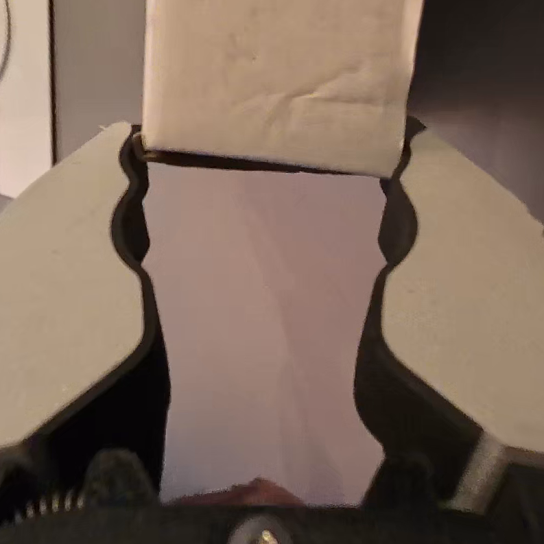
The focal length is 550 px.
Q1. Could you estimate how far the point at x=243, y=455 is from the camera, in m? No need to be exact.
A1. 0.28

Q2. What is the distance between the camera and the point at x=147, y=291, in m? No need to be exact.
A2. 0.08

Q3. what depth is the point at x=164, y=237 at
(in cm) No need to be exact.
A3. 28

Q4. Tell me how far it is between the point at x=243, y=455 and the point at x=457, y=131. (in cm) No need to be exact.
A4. 18

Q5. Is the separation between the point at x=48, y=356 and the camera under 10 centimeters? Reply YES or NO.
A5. YES

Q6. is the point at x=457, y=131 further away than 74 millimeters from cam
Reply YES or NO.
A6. YES

